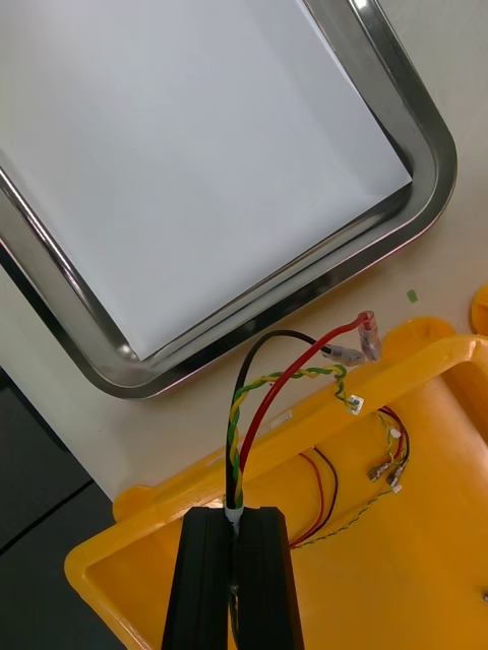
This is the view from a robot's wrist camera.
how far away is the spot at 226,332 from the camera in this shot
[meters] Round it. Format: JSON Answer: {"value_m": 0.25}
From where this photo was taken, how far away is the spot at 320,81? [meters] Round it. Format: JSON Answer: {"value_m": 0.23}
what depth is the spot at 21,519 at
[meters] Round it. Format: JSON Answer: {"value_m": 1.18}
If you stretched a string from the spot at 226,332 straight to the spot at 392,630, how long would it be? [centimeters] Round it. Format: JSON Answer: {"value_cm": 29}
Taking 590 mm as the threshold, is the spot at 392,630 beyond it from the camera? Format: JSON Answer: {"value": false}
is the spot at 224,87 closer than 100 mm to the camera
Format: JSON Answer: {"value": false}
